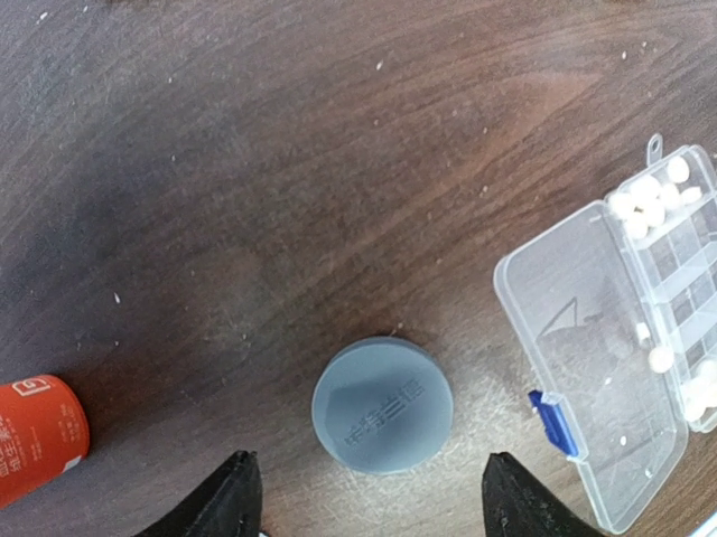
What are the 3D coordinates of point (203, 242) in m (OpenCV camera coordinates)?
(-0.070, -0.016, 0.150)

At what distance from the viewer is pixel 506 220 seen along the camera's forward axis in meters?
0.144

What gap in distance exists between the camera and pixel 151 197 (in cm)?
15.1

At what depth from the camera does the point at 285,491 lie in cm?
14.7

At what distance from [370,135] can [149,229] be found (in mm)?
107

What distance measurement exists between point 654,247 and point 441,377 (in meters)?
0.114

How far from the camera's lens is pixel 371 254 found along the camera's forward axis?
147 mm

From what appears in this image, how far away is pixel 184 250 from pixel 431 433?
12.5 centimetres

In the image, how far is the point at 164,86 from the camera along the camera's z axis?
152 millimetres

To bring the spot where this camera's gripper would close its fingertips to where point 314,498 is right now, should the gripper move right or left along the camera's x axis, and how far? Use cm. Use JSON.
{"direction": "left", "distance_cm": 2.5}

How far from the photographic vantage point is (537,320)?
143 millimetres

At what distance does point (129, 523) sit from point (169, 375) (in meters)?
0.103

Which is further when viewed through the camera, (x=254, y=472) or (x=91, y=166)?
(x=91, y=166)

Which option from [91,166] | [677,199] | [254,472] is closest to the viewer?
[254,472]

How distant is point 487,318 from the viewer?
14.4cm

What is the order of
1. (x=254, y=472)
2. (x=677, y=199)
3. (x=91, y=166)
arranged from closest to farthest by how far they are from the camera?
(x=254, y=472)
(x=677, y=199)
(x=91, y=166)

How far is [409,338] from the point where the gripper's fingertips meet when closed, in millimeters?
63

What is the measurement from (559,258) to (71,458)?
25.0 centimetres

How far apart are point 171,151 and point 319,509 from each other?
0.176 meters

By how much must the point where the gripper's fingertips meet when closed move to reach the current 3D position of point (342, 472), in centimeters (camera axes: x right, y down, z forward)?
(-1.2, 2.9, 5.3)

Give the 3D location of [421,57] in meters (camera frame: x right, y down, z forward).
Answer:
(0.024, -0.098, 0.146)

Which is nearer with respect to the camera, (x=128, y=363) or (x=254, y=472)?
(x=254, y=472)

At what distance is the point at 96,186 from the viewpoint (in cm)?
15.3

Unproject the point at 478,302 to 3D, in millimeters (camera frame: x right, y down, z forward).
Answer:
(44, 9, 145)

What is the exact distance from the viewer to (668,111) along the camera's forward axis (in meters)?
0.140

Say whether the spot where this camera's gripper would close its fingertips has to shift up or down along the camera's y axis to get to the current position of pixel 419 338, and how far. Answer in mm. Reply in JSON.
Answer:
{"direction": "up", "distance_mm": 30}

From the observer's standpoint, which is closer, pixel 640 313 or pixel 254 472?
pixel 254 472
